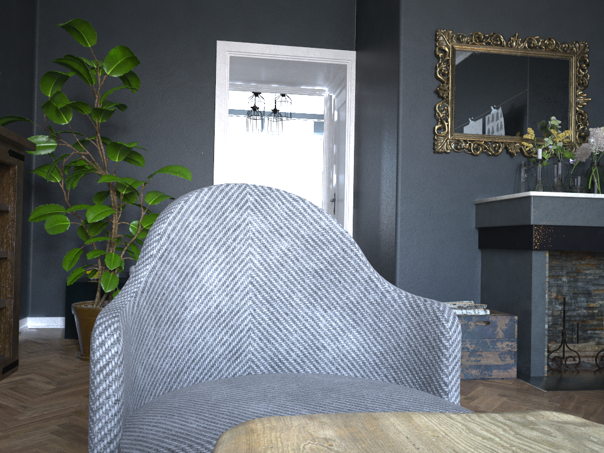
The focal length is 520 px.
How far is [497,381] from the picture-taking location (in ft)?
8.65

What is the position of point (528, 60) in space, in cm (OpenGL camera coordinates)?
(145, 111, -334)

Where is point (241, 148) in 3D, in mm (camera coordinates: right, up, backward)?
(-1007, 1431, -8709)

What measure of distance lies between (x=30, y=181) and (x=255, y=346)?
3520 mm

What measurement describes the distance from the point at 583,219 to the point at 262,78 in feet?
10.5

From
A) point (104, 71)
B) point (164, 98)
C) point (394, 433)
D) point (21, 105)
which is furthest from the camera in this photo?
point (164, 98)

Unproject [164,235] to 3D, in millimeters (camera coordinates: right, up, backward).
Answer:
(-255, -1, -972)

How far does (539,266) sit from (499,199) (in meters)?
0.45

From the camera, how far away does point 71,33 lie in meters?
2.99

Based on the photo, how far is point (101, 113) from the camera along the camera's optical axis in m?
2.97

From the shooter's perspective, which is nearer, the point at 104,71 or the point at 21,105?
the point at 104,71

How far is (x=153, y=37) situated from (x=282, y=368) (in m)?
3.70

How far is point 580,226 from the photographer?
2.76 m

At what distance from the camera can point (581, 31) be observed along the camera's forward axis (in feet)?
11.2

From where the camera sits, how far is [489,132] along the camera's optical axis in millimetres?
3297

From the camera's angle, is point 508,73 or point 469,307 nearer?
point 469,307

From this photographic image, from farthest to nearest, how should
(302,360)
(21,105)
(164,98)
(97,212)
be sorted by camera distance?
(164,98) > (21,105) > (97,212) > (302,360)

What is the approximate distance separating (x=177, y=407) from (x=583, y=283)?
3224mm

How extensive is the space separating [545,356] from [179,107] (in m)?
3.12

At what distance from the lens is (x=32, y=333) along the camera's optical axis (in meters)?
3.70

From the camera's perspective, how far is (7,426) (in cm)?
188

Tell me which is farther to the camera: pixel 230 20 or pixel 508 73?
pixel 230 20

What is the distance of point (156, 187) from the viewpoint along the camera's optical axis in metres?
4.11
